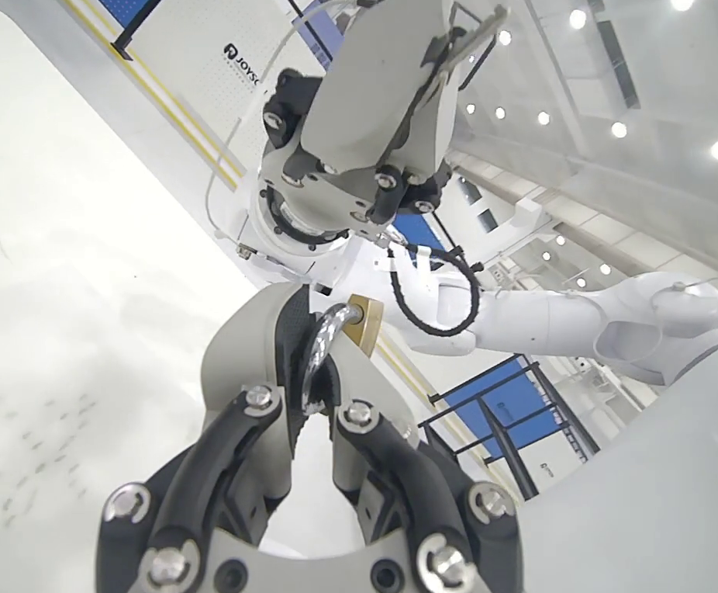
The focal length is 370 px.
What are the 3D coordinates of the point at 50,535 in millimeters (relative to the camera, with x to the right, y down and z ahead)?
(-198, 154, 199)

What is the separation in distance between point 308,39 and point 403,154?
3.523 m

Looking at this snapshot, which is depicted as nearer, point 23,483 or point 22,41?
point 23,483

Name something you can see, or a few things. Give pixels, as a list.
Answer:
- steel shackle [324,341]

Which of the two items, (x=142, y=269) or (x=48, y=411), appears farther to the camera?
(x=142, y=269)

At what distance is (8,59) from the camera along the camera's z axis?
0.409 meters

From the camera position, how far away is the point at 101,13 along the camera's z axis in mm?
2427

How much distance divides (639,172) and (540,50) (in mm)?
2445

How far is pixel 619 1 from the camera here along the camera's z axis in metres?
4.551

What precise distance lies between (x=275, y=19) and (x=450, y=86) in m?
3.211

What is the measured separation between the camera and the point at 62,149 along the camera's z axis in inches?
16.48

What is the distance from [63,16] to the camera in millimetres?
2100

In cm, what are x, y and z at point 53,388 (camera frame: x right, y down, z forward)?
(-23.7, 7.1, 25.5)

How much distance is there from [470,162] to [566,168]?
1.736 m

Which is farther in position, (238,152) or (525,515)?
(238,152)

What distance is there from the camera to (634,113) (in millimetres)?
5523

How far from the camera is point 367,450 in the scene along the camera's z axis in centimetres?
8.4

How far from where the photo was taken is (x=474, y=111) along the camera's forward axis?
801.4 centimetres
